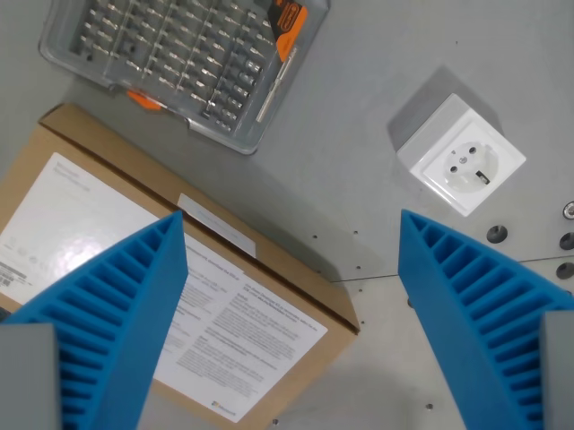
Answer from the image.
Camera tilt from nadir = 25°
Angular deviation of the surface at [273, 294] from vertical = 89°
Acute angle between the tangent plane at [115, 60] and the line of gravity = 87°
